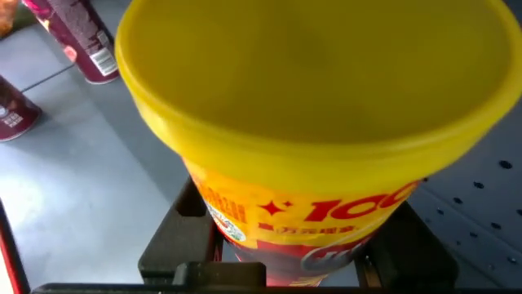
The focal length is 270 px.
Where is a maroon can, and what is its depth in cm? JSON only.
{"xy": [68, 17], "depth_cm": 30.0}
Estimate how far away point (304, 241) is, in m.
0.063
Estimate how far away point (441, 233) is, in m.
0.222
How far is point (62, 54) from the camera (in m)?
0.445
